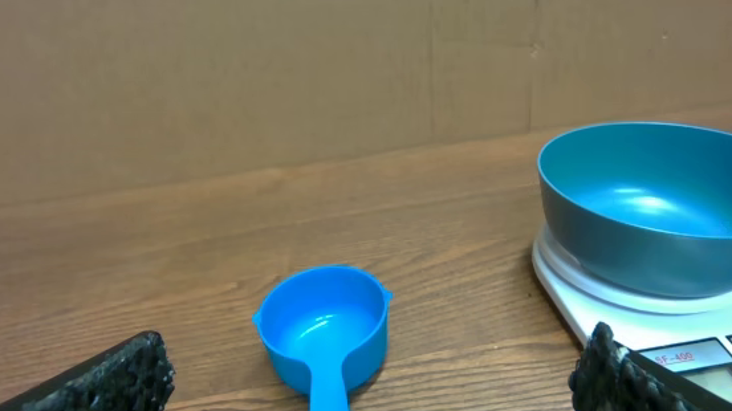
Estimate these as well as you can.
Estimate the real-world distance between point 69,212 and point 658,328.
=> about 65.0cm
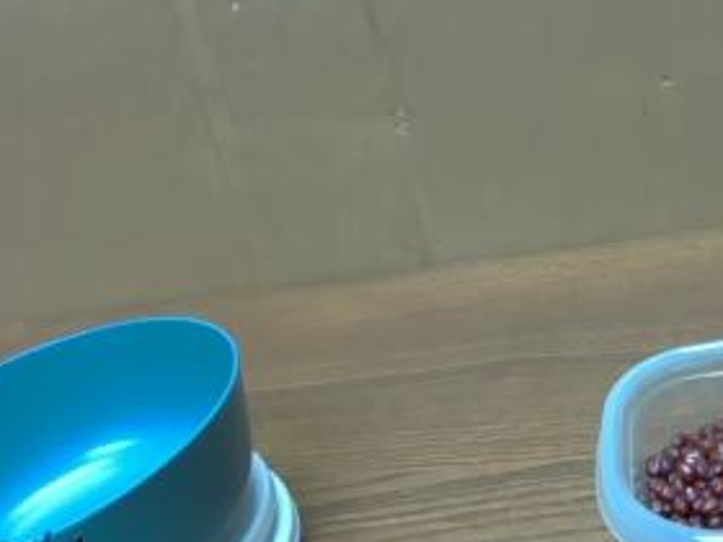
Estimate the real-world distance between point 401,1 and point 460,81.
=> about 6.8cm
